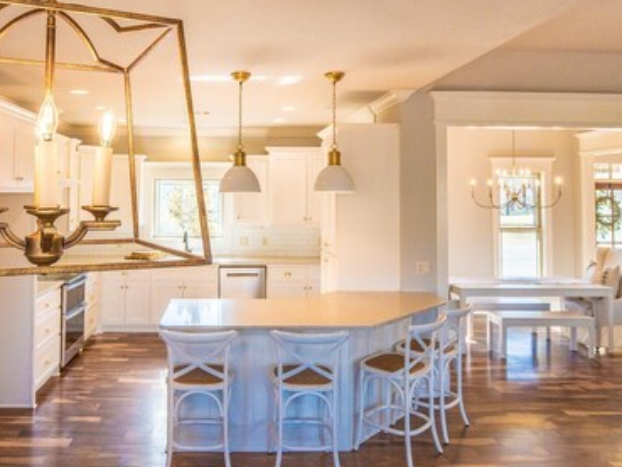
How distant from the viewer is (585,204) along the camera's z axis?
27.3 ft

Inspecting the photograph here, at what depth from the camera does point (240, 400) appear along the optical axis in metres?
3.59

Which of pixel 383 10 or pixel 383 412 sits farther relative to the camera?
pixel 383 412

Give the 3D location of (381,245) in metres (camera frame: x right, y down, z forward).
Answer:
(0.58, 0.10, 4.77)

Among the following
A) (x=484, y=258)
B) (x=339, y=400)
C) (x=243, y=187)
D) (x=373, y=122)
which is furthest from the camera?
(x=484, y=258)

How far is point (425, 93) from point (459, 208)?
12.9ft

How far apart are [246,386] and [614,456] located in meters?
2.34

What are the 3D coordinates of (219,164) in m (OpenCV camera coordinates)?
(-1.18, -0.88, 7.10)

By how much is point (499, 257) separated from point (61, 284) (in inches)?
237

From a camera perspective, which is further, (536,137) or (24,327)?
(536,137)

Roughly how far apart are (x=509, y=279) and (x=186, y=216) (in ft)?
13.6

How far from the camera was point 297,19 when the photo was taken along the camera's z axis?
118 inches

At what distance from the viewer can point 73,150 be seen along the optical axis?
595cm

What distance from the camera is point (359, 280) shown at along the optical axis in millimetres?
4749

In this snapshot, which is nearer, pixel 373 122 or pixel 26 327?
pixel 26 327

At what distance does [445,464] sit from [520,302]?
4.85 meters

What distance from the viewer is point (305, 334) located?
3163mm

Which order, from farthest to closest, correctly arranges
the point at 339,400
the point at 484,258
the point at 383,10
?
the point at 484,258
the point at 339,400
the point at 383,10

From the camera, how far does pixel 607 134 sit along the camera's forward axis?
317 inches

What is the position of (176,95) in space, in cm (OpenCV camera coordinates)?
(-118, -120, 483)

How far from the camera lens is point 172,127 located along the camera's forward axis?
22.9 feet

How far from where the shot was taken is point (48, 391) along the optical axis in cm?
453

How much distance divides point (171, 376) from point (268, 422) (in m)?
0.81
